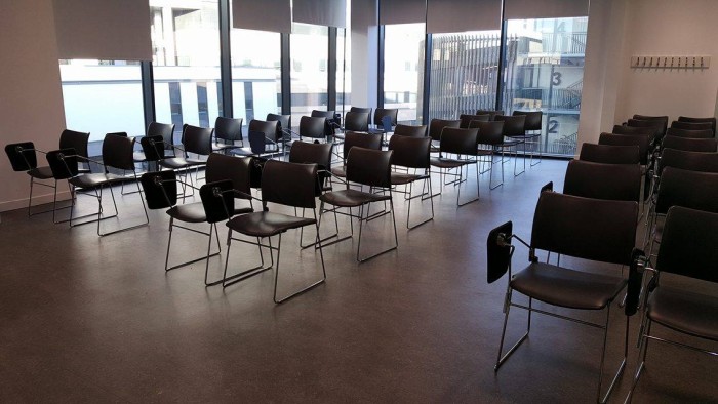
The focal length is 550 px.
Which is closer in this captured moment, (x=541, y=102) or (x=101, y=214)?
(x=101, y=214)

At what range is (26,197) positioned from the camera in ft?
21.2

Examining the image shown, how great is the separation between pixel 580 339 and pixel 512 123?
19.2ft

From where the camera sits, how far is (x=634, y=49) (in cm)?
938

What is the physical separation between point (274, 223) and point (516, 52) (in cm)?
786

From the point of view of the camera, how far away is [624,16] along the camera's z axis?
902 centimetres

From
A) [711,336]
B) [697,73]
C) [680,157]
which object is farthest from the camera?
[697,73]

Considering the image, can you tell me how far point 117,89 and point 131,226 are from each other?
9.03 feet

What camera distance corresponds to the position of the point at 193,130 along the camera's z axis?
273 inches

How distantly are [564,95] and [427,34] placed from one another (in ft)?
9.67

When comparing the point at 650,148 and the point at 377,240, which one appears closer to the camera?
the point at 377,240

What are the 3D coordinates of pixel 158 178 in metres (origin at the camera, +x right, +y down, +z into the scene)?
(-1.55, -0.18, 4.27)

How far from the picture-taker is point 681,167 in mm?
4652

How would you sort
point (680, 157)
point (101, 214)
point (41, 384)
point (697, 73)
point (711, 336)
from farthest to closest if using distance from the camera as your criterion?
1. point (697, 73)
2. point (101, 214)
3. point (680, 157)
4. point (41, 384)
5. point (711, 336)

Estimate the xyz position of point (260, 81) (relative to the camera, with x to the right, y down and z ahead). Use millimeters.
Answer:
(-1724, -2099, 9648)

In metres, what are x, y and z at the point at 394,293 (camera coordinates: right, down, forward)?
(0.26, 0.67, 4.02)

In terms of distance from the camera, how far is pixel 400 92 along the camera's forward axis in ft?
38.3

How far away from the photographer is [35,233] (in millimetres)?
5449

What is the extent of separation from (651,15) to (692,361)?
7.78 m

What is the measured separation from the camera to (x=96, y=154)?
7594mm

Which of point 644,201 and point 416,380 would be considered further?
point 644,201

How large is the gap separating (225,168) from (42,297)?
160cm

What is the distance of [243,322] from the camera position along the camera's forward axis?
356 centimetres
